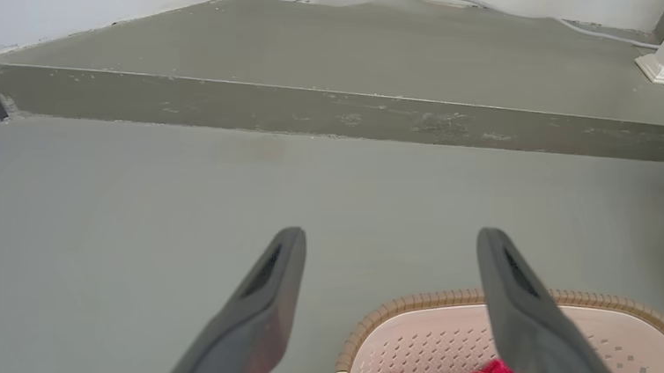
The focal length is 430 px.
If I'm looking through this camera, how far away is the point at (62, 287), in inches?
17.2 inches
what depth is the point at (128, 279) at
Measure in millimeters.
449 millimeters
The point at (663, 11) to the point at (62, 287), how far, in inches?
42.6 inches
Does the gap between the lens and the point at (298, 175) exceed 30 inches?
no
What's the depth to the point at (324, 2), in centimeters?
75.6 centimeters
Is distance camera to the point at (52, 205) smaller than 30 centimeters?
no
